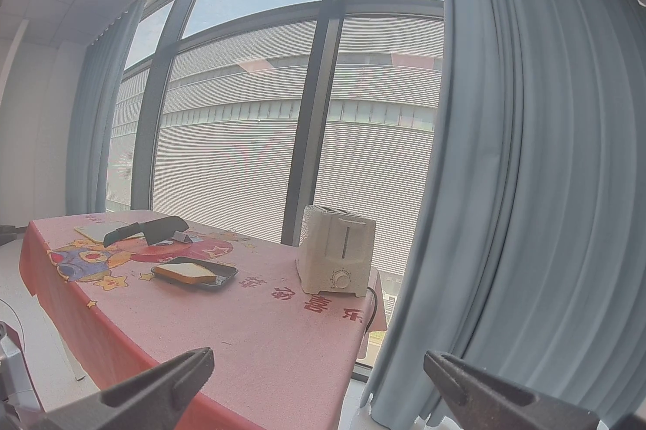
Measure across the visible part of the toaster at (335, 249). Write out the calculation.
Real size ≈ 15.9 cm
Edges: (330, 291), (341, 209)
Size in pixels = √((341 − 330)² + (291 − 209)²) = 83 px
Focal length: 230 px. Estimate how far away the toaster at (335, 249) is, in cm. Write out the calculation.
Distance from the camera = focal length × real size / size in pixels = 230 × 15.9 / 83 = 44.1 cm
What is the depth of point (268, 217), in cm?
117.5
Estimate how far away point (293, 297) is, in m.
0.403
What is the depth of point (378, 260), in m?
1.009
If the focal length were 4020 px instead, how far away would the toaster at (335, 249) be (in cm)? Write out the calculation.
Distance from the camera = focal length × real size / size in pixels = 4020 × 15.9 / 83 = 770.1 cm
